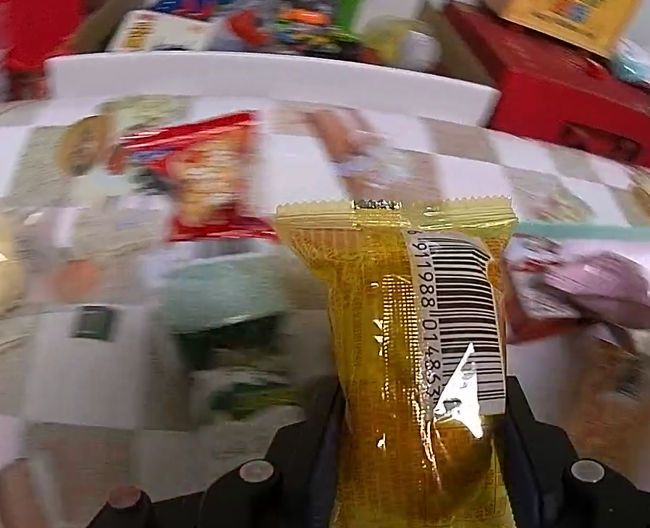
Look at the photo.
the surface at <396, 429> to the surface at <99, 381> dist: 15.8 cm
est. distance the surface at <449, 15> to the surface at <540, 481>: 64.1 cm
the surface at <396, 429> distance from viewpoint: 9.3 cm
